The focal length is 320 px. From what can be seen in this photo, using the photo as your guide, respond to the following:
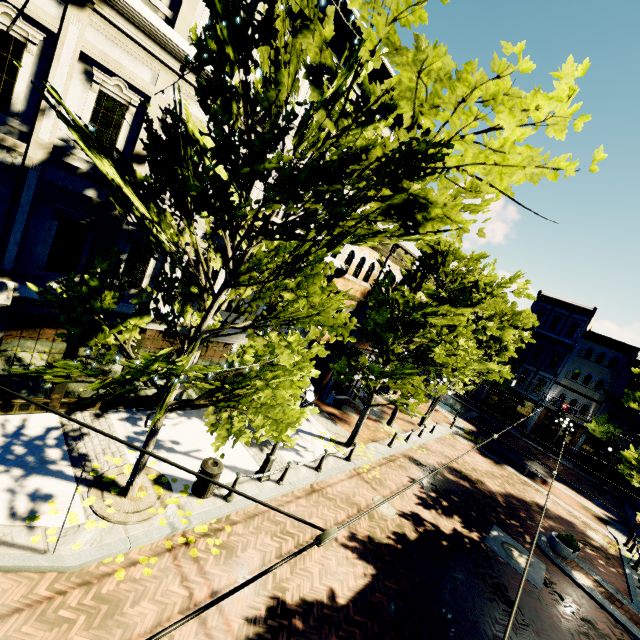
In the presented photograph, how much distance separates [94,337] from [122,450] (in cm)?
466

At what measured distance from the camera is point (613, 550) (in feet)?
54.5

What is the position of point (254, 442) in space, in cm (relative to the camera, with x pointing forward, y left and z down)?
(1201, 246, 460)

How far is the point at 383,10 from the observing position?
331 cm

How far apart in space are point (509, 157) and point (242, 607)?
934 centimetres

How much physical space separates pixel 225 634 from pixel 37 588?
136 inches

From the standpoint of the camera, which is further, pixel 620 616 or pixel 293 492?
pixel 620 616

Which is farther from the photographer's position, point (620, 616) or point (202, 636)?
point (620, 616)

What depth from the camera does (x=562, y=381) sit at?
33.1m

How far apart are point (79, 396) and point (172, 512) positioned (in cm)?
468

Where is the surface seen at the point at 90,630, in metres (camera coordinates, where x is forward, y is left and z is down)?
(5.39, 3.86, 5.23)

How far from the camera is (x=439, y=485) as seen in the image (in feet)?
50.1

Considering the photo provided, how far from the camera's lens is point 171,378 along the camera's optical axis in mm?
5688

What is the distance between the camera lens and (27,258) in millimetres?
7551

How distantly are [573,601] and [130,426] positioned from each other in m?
16.5

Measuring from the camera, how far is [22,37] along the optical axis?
6164 mm

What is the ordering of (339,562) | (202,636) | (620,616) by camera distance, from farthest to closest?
(620,616) → (339,562) → (202,636)

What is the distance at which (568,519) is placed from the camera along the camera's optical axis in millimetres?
17906

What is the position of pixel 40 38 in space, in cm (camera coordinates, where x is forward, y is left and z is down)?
(626, 547, -550)

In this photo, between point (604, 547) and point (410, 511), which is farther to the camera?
point (604, 547)

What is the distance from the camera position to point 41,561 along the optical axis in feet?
19.2

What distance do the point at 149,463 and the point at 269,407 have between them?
5010 mm

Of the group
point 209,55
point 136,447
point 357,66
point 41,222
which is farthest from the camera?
point 41,222
